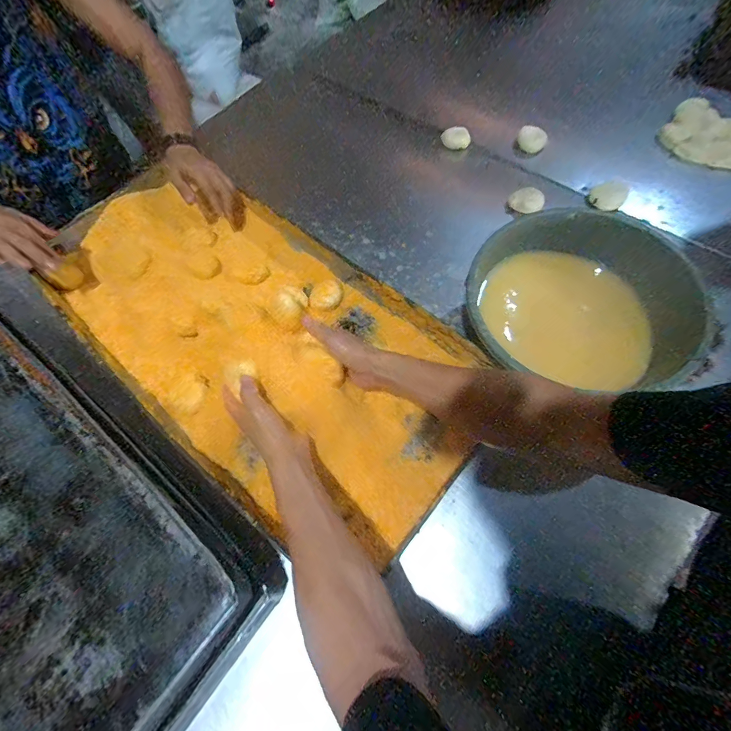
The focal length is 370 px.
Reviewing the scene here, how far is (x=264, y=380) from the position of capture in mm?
496

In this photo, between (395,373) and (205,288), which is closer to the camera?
(395,373)

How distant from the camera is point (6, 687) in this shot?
397 mm

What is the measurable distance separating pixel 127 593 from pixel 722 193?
47.38 inches

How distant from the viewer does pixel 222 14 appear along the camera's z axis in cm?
162.5

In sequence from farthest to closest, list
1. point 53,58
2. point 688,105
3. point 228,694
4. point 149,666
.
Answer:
point 688,105
point 53,58
point 228,694
point 149,666

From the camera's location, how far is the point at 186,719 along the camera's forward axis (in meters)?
0.384

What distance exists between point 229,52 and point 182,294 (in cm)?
176.9

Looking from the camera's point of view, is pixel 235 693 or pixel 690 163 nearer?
pixel 235 693

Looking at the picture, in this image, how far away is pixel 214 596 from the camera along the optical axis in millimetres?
424

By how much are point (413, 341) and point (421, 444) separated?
16.4 cm

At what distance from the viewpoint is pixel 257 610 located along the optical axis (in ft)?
1.405

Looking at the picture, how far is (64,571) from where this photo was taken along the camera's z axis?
44.7 centimetres

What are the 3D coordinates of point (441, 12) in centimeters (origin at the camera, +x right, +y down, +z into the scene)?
(19.7, -91.3, 96.2)

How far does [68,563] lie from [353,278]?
54.2 cm

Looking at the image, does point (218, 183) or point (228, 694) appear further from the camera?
point (218, 183)

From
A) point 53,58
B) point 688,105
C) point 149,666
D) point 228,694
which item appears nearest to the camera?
point 149,666

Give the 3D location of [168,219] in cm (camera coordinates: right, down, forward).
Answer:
(-36.0, -26.7, 68.2)

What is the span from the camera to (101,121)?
68.2 centimetres

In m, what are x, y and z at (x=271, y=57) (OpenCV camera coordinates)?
(-0.560, -1.834, 2.214)

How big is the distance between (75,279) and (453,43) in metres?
0.917

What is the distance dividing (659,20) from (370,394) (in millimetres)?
702

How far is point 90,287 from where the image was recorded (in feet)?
2.139
